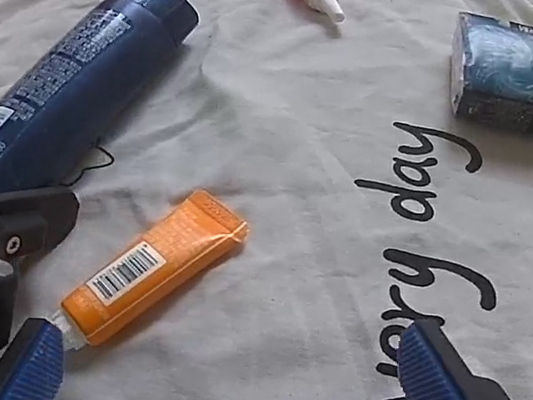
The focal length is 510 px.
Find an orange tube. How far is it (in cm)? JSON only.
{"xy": [197, 231], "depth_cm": 14.8}
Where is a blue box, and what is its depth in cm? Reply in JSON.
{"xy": [517, 77], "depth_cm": 16.2}
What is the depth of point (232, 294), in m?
0.144
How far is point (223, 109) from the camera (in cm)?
18.6
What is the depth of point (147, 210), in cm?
16.3
